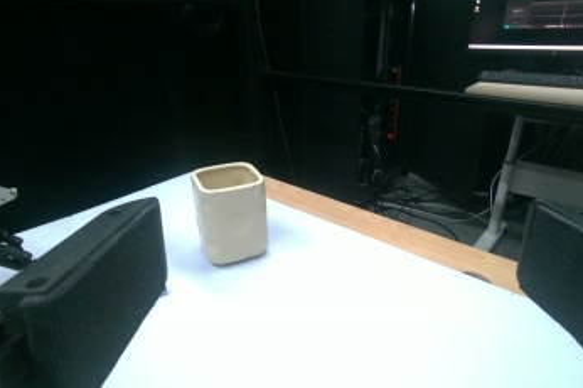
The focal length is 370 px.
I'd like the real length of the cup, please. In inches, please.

Roughly 5.1 inches.

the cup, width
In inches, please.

Roughly 3.2 inches.

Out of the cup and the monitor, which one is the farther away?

The monitor.

